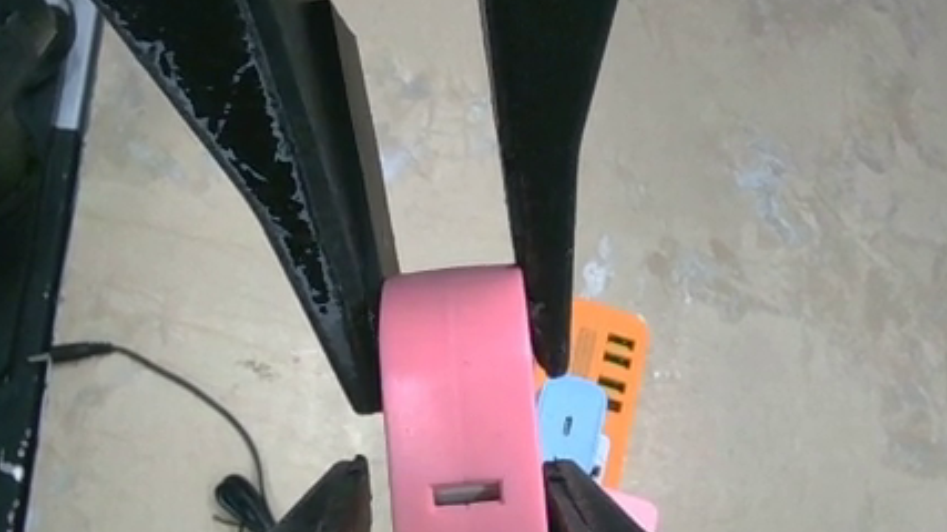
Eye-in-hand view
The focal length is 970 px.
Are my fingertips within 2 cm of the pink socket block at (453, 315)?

No.

